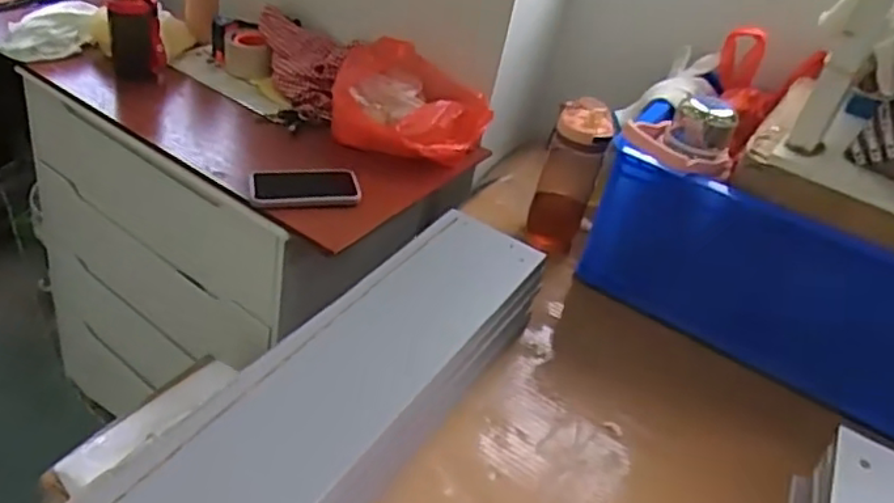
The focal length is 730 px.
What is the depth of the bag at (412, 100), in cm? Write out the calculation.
Endpoints: (330, 114), (493, 113)
True size ≈ 24.6 cm
Size in pixels = √((493 - 330)² + (114 - 113)²) = 163 px
Depth = focal length × true size / size in pixels = 730 × 24.6 / 163 = 110.2 cm
